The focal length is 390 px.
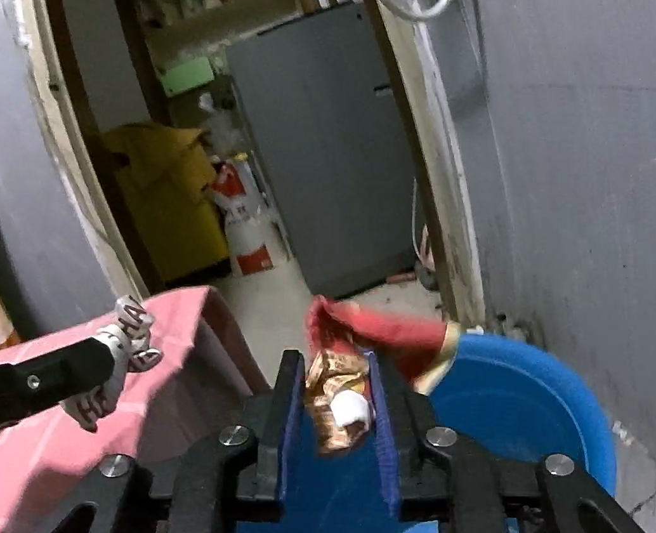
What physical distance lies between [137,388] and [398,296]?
1.013 m

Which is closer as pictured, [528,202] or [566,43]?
[566,43]

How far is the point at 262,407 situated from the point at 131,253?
80.8 centimetres

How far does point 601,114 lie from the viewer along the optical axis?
40.0 centimetres

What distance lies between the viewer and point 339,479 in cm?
32.7

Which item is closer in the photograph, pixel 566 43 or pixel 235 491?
pixel 235 491

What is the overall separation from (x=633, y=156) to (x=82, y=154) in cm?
93.7

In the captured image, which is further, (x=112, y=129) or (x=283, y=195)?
(x=112, y=129)

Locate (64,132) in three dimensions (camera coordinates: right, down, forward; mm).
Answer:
(-520, -262, 606)

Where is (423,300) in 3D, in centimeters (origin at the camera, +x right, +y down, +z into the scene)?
(27.9, 10.0, 111.8)

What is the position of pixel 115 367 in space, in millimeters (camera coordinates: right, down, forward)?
(-88, 42, 140)

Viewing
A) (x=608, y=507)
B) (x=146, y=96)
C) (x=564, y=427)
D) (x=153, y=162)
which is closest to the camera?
(x=608, y=507)

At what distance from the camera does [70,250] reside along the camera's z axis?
2.246 ft

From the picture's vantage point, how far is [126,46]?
4.952 ft

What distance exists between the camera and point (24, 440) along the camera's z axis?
0.649 feet

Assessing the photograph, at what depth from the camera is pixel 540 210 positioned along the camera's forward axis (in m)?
0.648

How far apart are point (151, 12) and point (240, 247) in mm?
1304

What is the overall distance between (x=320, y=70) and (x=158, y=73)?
3.613 ft

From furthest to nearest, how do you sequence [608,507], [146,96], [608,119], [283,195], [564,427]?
1. [146,96]
2. [283,195]
3. [608,119]
4. [564,427]
5. [608,507]

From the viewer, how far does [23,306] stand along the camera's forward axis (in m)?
0.693

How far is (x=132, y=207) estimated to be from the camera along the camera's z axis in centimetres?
155.3

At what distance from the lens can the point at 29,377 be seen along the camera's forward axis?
0.099 metres

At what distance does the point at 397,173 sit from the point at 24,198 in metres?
0.983
